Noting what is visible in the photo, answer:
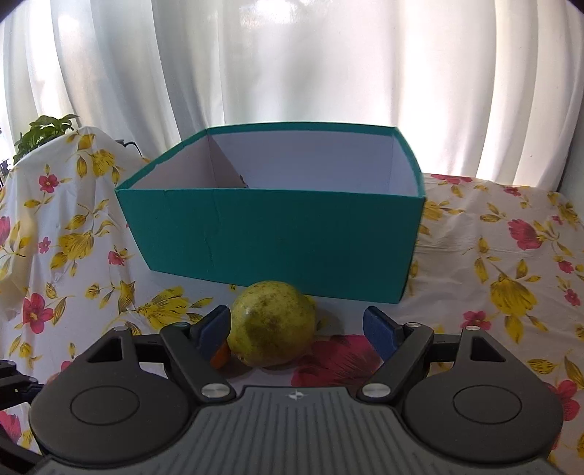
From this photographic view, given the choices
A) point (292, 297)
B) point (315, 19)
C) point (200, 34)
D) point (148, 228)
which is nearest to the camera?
point (292, 297)

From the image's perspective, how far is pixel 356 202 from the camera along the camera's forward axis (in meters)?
0.181

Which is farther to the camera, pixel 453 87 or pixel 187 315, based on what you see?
pixel 453 87

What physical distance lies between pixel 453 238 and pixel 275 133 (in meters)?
0.280

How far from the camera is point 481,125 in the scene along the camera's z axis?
14.23 inches

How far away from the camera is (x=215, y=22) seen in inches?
13.12

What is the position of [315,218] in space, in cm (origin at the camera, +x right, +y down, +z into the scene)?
(1.4, -2.0, 19.6)

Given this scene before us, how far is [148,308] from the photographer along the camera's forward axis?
247mm

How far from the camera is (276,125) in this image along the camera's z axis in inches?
14.09

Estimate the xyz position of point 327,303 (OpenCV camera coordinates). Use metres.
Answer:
(0.028, 0.053, 0.243)

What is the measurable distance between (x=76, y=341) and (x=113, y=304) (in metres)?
0.065

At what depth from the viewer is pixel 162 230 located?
0.792 feet

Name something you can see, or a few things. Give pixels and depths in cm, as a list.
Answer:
- pear (274, 323): 17.1 cm

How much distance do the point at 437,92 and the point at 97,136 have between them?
635 mm

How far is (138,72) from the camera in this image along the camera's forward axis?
428 millimetres

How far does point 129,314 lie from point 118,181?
296mm

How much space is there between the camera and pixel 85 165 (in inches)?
14.68

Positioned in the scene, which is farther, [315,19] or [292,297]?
[315,19]
